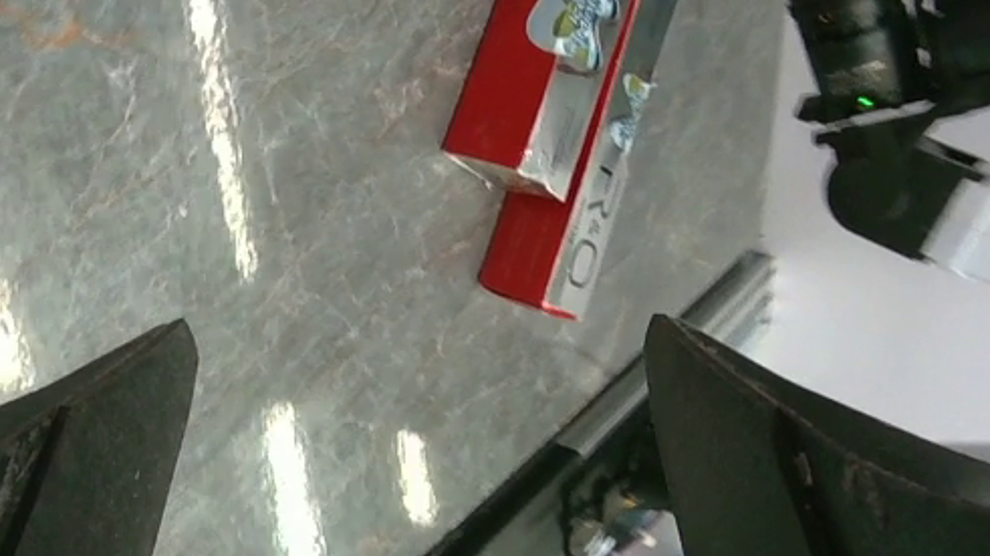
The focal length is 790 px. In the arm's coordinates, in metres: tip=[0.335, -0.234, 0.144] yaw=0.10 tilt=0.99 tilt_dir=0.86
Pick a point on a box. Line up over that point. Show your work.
Box: at (529, 97)
Going straight down, the gripper lands at: (86, 224)
Error right in the image ≈ 0.184 m
Error up in the image ≈ 0.027 m
Image right, in the arm's axes = (cos(yaw), sin(yaw)) = (cos(0.10), sin(0.10)) = (0.995, 0.100)
Image up, in the arm's axes = (-sin(yaw), cos(yaw)) = (-0.100, 0.995)
Move = error right × image right + error up × image up = 0.184 × (0.995, 0.100) + 0.027 × (-0.100, 0.995) = (0.180, 0.045) m
New position = tip + move = (0.335, -0.234) + (0.180, 0.045) = (0.515, -0.189) m
Length of the move = √(0.180² + 0.045²) = 0.186 m
Already lined up (within 0.02 m)? 0.186 ≥ 0.02, so no
